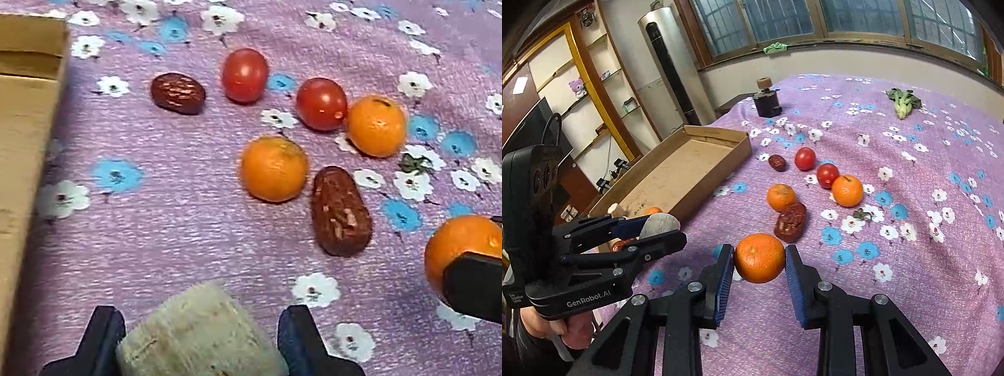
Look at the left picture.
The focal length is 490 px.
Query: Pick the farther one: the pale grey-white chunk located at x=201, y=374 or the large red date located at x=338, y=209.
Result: The large red date.
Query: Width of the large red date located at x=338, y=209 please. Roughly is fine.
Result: Around 1 inch.
